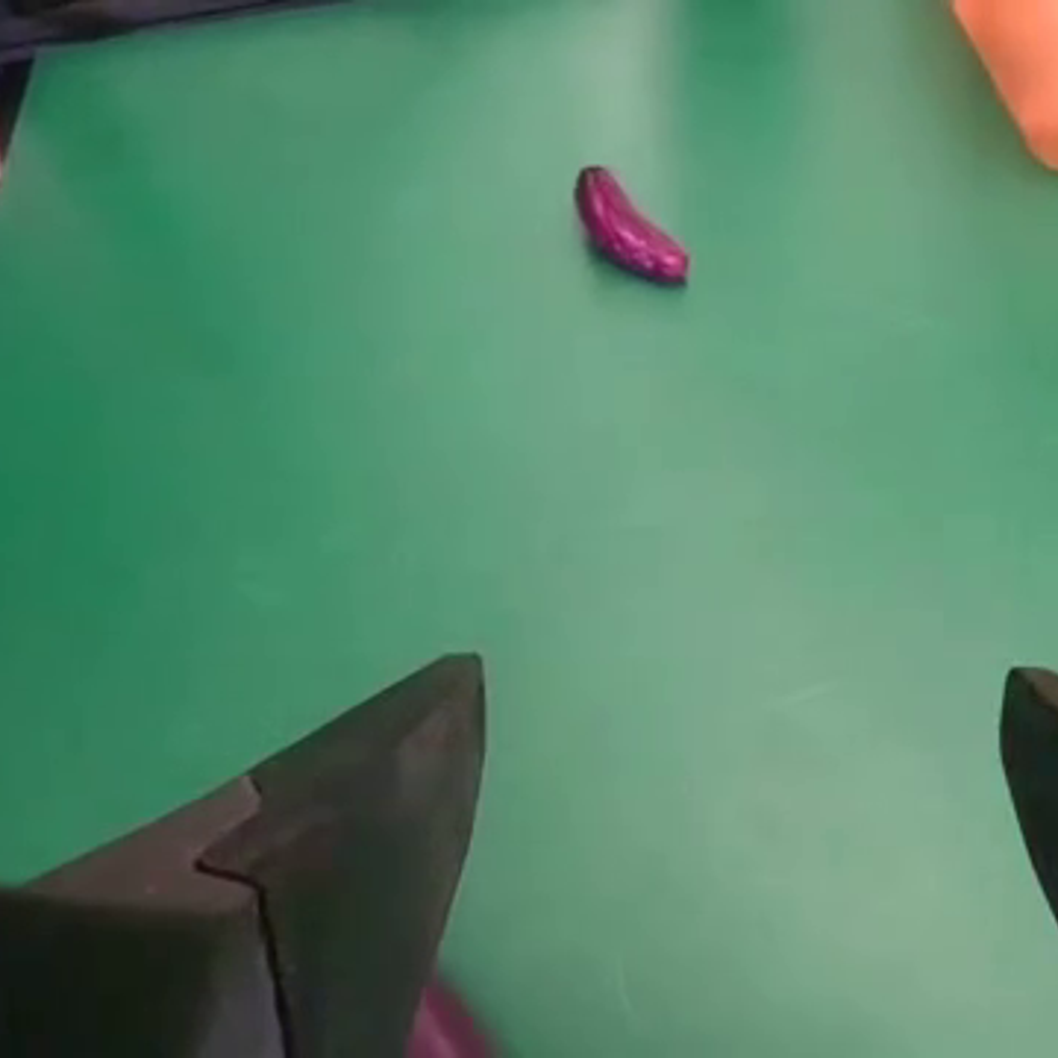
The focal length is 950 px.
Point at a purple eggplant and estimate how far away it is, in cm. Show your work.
Pixel: (645, 251)
Edge pixels: (576, 183), (672, 282)
Size in pixels = √((672 - 576)² + (282 - 183)²) = 138 px
Physical size ≈ 5.3 cm
Depth = focal length · physical size / size in pixels = 950 · 5.3 / 138 = 36.5 cm
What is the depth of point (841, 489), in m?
0.307
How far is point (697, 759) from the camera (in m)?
0.264
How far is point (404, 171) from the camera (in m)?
0.404
